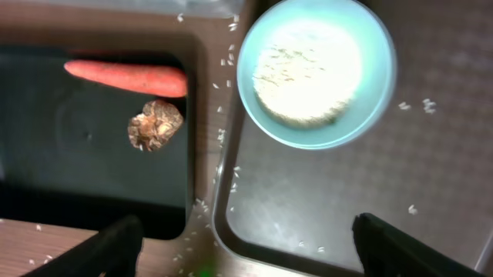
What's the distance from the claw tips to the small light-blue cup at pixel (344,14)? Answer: The fingertips are 18.2cm from the small light-blue cup at pixel (344,14).
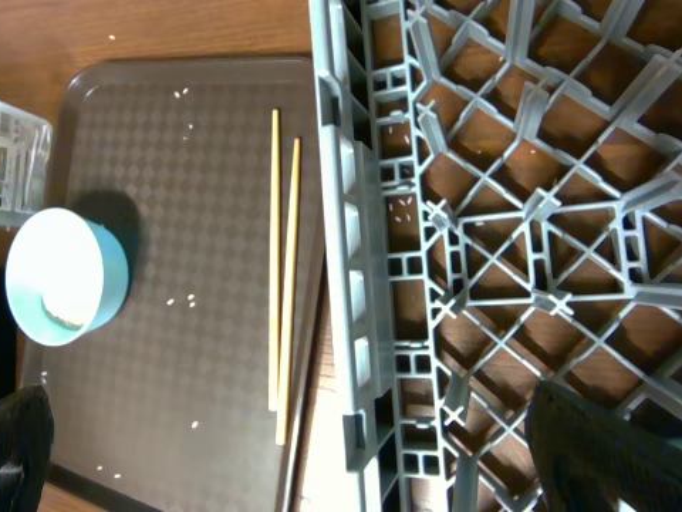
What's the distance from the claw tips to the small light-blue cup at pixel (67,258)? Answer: The fingertips are 40.6cm from the small light-blue cup at pixel (67,258).
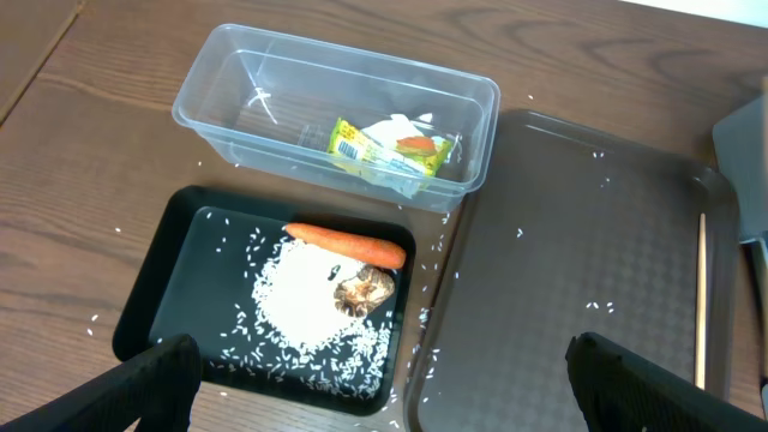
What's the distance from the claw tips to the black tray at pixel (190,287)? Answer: The fingertips are 39.1cm from the black tray at pixel (190,287).
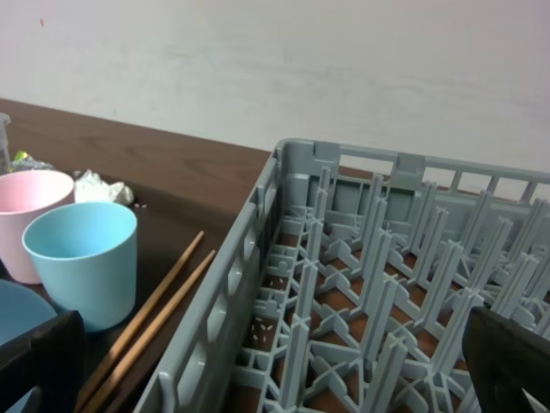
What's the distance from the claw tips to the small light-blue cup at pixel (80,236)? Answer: The fingertips are 26.5cm from the small light-blue cup at pixel (80,236).
